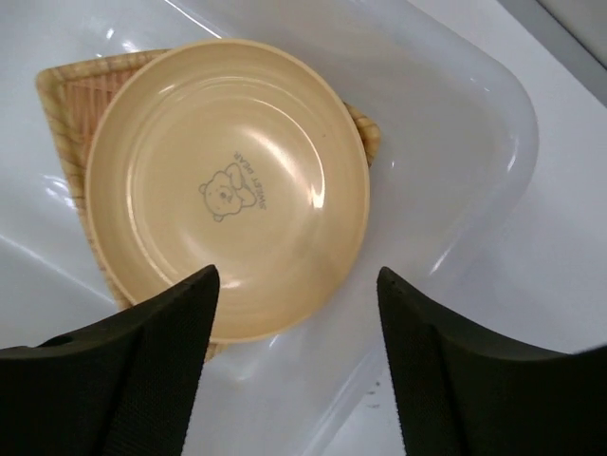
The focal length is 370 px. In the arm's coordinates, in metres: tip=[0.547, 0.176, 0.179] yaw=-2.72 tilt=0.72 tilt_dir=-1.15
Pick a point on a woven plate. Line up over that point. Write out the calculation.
Woven plate: at (77, 92)
Where the gripper would land: (305, 230)
Gap right in the picture ≈ -0.152 m
Gap up in the picture ≈ 0.093 m
Picture right, in the arm's axes = (cos(yaw), sin(yaw)) = (cos(-2.72), sin(-2.72)) = (-0.912, -0.409)
Picture up, in the arm's axes = (-sin(yaw), cos(yaw)) = (0.409, -0.912)
Move = gap right × picture right + gap up × picture up = -0.152 × (-0.912, -0.409) + 0.093 × (0.409, -0.912) = (0.177, -0.023) m
Target = tip + move = (0.547, 0.176) + (0.177, -0.023) = (0.724, 0.153) m
Length of the move = √(0.177² + (-0.023)²) = 0.178 m
Lined up to begin with (within 0.02 m)? 0.178 ≥ 0.02, so no
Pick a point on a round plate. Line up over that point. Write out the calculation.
Round plate: at (229, 163)
Where the gripper would land: (305, 230)
Gap right in the picture ≈ -0.052 m
Gap up in the picture ≈ 0.045 m
Picture right, in the arm's axes = (cos(yaw), sin(yaw)) = (cos(-2.72), sin(-2.72)) = (-0.912, -0.409)
Picture up, in the arm's axes = (-sin(yaw), cos(yaw)) = (0.409, -0.912)
Move = gap right × picture right + gap up × picture up = -0.052 × (-0.912, -0.409) + 0.045 × (0.409, -0.912) = (0.066, -0.020) m
Target = tip + move = (0.547, 0.176) + (0.066, -0.020) = (0.613, 0.156) m
Length of the move = √(0.066² + (-0.020)²) = 0.069 m
Lined up to begin with (within 0.02 m)? 0.069 ≥ 0.02, so no
